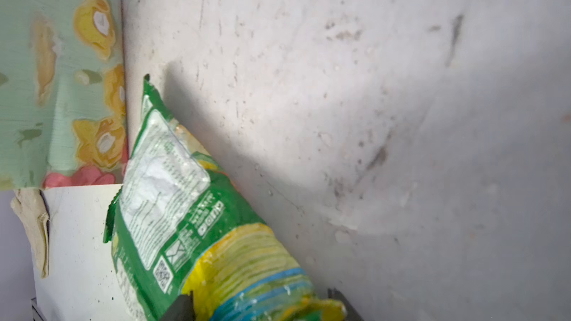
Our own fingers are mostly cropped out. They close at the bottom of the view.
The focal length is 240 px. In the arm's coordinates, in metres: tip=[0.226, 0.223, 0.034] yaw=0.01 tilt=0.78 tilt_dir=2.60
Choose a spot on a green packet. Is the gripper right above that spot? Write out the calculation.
Green packet: pixel (190, 237)
Spot straight below the gripper: (257, 306)
Offset right in the picture ~ -0.023 m
Offset up in the picture ~ 0.025 m
Picture right, in the arm's axes = (cos(yaw), sin(yaw)) = (cos(0.01), sin(0.01)) = (1.000, 0.010)
Picture up, in the arm's axes = (-sin(yaw), cos(yaw)) = (-0.010, 1.000)
Move = offset right * picture right + offset up * picture up = -0.023 * (1.000, 0.010) + 0.025 * (-0.010, 1.000) = (-0.023, 0.025) m
Goal = tip + move = (0.226, 0.223) + (-0.023, 0.025) = (0.203, 0.248) m
Distance to move = sqrt((-0.023)**2 + 0.025**2) = 0.034 m
Lined up (within 0.02 m)? 0.034 >= 0.02, so no
